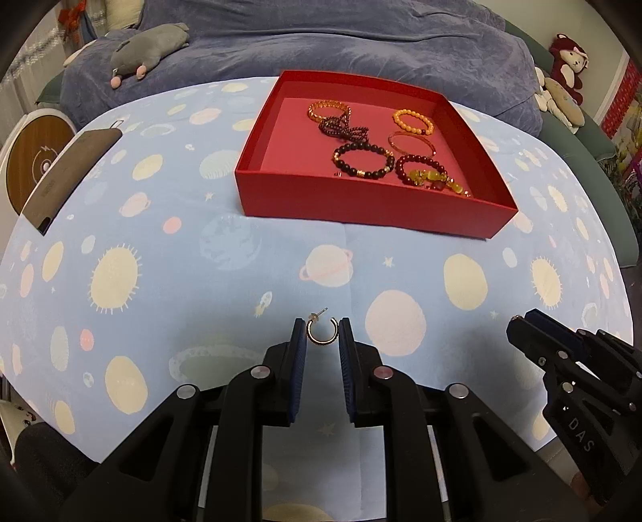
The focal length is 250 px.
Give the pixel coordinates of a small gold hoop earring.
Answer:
(321, 332)

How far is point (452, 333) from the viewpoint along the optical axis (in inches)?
6.57

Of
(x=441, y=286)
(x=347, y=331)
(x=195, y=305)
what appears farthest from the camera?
(x=441, y=286)

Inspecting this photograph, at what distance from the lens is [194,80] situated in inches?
23.82

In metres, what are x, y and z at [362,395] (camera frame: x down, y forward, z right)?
(0.044, 0.071, 0.013)

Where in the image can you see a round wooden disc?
[36, 161]

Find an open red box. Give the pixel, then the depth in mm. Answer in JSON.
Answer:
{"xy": [361, 201], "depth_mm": 177}

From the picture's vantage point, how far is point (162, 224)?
0.192 metres

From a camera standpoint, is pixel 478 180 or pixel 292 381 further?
pixel 478 180

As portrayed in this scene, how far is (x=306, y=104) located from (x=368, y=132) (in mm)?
104

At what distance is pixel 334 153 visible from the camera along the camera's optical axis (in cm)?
23.9

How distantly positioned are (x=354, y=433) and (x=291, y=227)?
0.159 meters

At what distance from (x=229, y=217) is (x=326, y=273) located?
9.5 cm

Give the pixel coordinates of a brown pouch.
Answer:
(68, 177)

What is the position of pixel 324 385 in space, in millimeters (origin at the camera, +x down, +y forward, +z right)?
(80, 145, 1)

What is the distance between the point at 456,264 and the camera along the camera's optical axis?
0.198 meters

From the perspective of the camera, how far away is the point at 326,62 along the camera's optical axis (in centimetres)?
62.9

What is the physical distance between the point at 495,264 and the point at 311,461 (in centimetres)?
23.5

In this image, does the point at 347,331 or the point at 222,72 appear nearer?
the point at 347,331

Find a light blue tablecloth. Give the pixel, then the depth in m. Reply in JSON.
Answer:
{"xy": [161, 249], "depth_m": 0.180}

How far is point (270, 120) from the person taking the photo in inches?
9.45

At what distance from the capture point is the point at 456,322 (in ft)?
0.562
